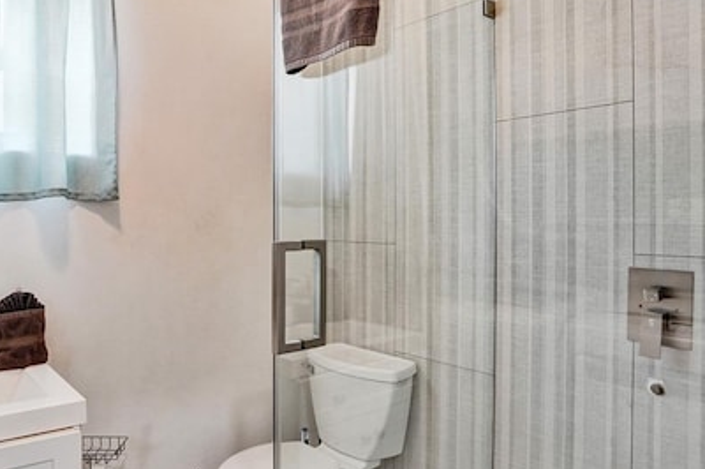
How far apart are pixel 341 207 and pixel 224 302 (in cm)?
81

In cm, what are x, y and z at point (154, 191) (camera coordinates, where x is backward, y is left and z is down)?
(-184, 68, -15)

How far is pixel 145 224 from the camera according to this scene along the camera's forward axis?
1822 mm

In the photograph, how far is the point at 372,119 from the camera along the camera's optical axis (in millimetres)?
1470

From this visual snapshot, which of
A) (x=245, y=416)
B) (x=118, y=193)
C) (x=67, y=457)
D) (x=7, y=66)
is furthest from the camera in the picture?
(x=245, y=416)

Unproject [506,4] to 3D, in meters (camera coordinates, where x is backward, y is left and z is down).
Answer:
(-1.58, -0.41, -0.63)

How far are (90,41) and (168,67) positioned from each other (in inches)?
11.4

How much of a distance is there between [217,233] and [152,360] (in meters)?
0.51

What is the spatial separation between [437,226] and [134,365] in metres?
1.09

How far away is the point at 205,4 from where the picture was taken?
1.96 m

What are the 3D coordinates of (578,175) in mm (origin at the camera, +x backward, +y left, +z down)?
(-1465, -545, -147)

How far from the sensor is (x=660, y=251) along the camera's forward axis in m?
1.34

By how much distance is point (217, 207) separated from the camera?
6.66ft

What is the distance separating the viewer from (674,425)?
133 centimetres

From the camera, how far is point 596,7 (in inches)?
55.6

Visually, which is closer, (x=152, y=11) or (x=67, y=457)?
(x=67, y=457)

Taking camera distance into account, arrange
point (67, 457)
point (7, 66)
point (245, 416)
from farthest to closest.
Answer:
point (245, 416) → point (7, 66) → point (67, 457)

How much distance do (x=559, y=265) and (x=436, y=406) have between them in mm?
504

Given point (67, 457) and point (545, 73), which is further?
point (545, 73)

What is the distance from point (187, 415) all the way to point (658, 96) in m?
1.69

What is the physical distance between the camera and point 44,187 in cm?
154

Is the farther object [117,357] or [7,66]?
[117,357]

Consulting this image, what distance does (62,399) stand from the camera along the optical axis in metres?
1.22
